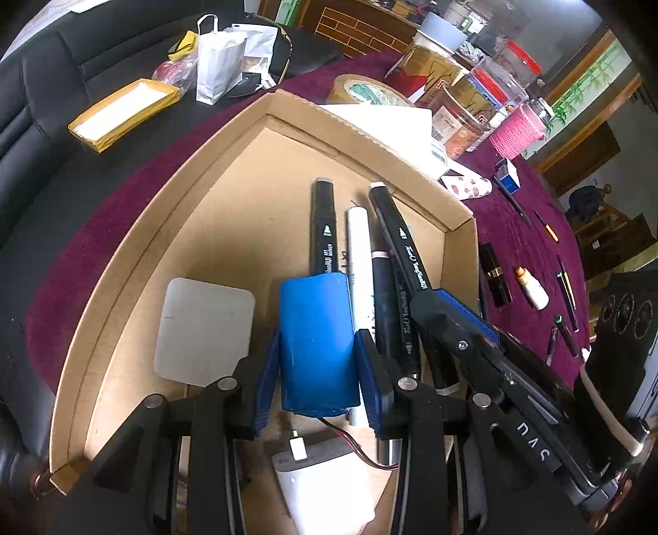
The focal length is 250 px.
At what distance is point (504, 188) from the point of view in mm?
324

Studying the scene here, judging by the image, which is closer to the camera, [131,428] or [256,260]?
[131,428]

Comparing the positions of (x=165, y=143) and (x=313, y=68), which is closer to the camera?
(x=165, y=143)

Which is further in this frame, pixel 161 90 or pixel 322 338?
pixel 161 90

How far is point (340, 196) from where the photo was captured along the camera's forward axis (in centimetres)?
18.6

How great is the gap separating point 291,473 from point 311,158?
0.693 feet

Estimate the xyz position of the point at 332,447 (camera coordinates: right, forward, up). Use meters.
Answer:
(0.008, 0.109, -0.092)

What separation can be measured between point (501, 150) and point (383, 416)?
58.6 cm

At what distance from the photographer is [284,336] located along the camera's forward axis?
114mm

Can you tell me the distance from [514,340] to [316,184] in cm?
17.3

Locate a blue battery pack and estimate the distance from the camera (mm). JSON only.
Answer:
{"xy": [317, 329], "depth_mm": 112}

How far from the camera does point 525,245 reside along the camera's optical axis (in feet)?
1.004

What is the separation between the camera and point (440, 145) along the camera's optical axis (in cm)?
24.0

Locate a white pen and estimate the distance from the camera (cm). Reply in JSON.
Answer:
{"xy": [358, 255], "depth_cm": 15.8}

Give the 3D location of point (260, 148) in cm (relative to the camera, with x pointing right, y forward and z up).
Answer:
(-4.4, 18.0, 9.6)

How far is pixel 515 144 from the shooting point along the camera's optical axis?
361mm

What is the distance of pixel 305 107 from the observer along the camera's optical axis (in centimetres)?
16.4

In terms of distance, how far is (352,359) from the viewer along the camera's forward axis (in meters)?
0.108

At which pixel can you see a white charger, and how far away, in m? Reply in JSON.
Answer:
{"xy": [325, 486], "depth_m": 0.091}

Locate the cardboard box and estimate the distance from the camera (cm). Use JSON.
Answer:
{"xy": [165, 214], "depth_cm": 11.8}

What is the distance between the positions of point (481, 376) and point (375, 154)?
0.168 m
